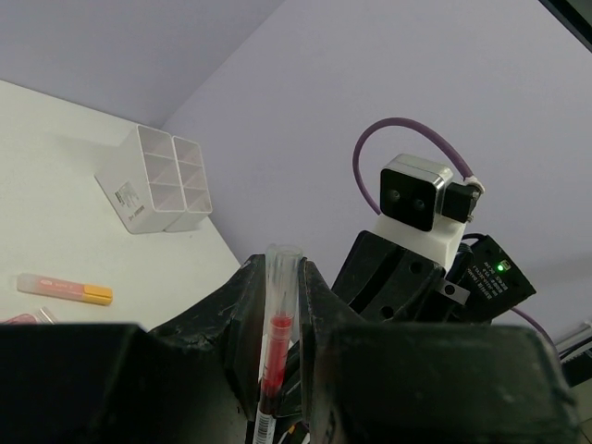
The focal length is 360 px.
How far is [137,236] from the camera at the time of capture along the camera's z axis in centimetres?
66.2

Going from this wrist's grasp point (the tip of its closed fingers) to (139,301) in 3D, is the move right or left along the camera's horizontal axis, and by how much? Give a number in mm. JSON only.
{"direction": "left", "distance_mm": 240}

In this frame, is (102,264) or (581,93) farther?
(581,93)

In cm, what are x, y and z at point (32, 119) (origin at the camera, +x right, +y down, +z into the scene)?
(-46.4, -18.7, 63.4)

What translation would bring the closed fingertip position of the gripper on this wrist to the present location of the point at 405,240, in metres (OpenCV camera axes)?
(0.080, -0.006, 0.095)

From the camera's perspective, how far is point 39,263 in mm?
469

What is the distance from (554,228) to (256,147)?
2.249ft

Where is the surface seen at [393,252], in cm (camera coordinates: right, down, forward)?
(6.2, 1.7, 23.0)

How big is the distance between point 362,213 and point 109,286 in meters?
0.548

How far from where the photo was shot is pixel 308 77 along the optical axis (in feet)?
2.877

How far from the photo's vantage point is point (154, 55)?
79.6 cm

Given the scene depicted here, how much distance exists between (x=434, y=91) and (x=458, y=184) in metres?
0.647

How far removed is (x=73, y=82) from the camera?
2.401 ft

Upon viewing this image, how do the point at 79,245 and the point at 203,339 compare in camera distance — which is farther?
the point at 79,245

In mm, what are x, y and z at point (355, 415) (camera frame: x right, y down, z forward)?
(5, 16, 29)

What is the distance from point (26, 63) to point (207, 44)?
377mm

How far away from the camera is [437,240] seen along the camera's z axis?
238 millimetres

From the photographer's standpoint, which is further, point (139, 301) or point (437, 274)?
point (139, 301)

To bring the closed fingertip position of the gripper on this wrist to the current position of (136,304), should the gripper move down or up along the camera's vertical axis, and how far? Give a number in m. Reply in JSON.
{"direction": "down", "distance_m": 0.106}

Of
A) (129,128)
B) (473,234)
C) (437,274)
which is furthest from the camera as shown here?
(129,128)

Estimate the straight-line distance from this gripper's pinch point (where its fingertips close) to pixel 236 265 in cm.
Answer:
76.4

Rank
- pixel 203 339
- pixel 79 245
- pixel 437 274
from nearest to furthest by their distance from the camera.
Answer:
1. pixel 203 339
2. pixel 437 274
3. pixel 79 245

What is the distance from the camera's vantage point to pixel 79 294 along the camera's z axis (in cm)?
47.5

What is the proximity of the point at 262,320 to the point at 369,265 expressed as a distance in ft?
0.395

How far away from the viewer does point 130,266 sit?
601 mm

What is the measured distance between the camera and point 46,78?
0.688m

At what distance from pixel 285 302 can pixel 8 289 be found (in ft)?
1.402
